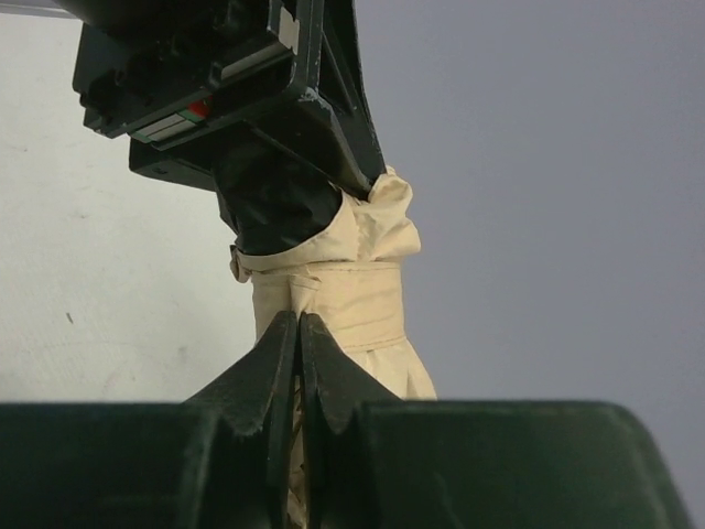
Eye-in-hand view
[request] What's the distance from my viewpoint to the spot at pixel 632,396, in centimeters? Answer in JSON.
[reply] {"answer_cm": 56.8}
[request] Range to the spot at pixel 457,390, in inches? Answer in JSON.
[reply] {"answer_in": 26.9}
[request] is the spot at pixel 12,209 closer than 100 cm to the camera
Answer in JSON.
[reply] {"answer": true}
